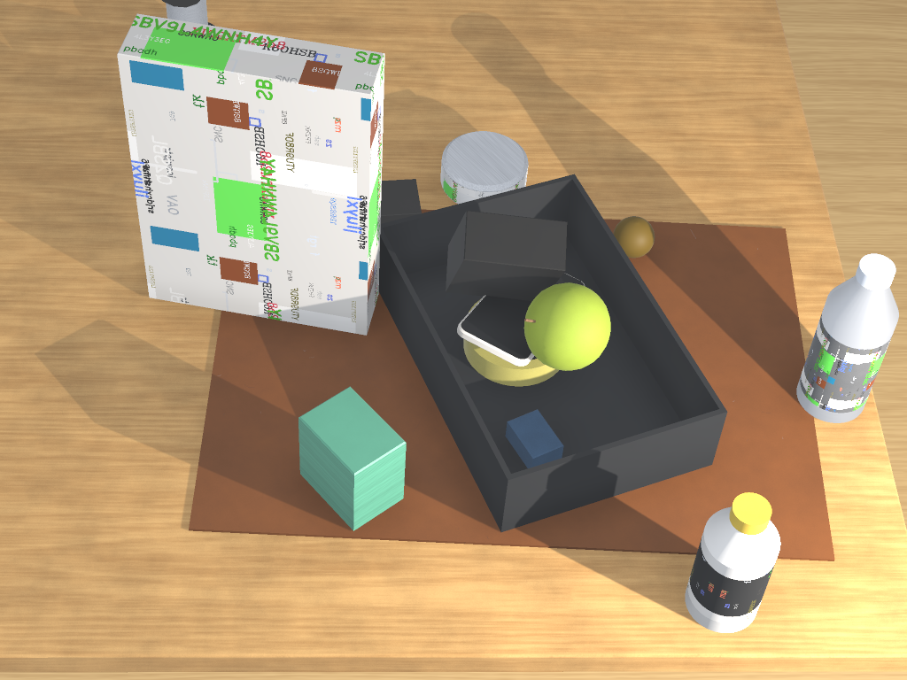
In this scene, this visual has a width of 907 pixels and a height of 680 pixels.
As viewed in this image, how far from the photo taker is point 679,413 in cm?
146.1

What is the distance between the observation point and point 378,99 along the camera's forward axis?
133.4 cm

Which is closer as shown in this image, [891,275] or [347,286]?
[891,275]

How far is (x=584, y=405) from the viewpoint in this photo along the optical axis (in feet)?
4.817

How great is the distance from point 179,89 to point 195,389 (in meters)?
0.282

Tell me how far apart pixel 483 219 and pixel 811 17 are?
165.3 centimetres

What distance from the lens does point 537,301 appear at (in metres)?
1.412

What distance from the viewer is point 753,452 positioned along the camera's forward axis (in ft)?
4.751

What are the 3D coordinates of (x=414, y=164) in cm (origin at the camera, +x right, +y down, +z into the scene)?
(-4.0, -17.6, 166.4)

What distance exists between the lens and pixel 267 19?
1.797 meters

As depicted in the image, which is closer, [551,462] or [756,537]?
[756,537]

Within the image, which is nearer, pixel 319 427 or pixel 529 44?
pixel 319 427

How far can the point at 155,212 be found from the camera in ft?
4.718

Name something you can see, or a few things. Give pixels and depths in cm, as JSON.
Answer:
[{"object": "bottle", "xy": [733, 565], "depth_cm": 126.2}, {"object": "box", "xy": [505, 255], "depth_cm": 140.1}]

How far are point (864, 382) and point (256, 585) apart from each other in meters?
0.547

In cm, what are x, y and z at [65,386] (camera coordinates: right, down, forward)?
(-34.1, 4.1, 146.0)

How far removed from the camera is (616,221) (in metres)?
1.623

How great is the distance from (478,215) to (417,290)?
16.2 cm
